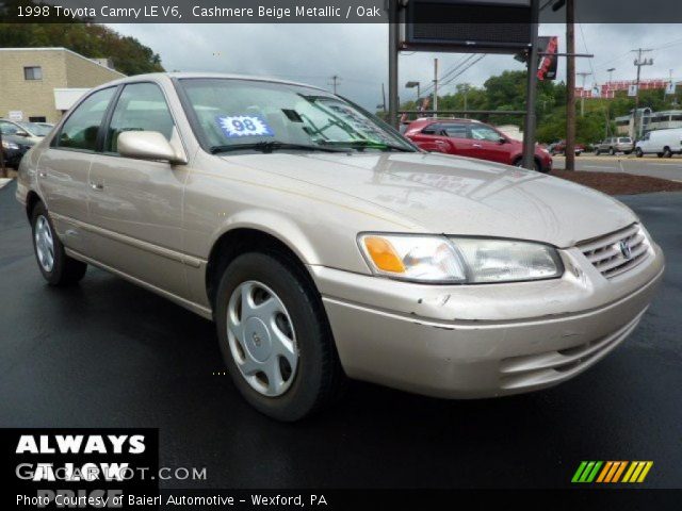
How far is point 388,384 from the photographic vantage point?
2.07m

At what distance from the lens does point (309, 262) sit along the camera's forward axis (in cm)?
211

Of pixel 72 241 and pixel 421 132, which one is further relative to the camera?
pixel 421 132

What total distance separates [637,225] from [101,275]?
4.00 m

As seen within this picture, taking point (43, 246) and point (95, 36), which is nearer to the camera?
point (43, 246)

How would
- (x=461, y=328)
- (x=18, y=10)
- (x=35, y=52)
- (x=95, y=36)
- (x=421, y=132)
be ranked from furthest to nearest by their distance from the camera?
(x=95, y=36) → (x=18, y=10) → (x=35, y=52) → (x=421, y=132) → (x=461, y=328)

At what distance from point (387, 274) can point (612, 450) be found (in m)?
1.16

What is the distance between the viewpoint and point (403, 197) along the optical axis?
2170mm

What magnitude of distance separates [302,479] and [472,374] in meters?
0.72

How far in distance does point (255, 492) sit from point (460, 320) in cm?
93

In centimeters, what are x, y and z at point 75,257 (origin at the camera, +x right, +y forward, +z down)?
(-182, 396, 1)

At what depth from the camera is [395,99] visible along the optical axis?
7812 mm

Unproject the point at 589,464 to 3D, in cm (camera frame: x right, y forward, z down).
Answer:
(92, 214, 78)

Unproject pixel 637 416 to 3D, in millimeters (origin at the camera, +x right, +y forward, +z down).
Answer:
(1272, 2482, 692)

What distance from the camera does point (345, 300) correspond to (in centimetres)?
201

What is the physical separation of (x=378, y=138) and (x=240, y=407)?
1736 millimetres

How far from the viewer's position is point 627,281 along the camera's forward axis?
87.1 inches

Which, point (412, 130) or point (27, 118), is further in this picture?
point (27, 118)

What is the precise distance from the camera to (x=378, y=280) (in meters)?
1.95

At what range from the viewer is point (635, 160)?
115 feet

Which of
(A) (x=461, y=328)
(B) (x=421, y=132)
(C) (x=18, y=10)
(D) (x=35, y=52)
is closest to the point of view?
(A) (x=461, y=328)

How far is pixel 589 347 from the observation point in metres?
2.12

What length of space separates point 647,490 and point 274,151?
2.08m
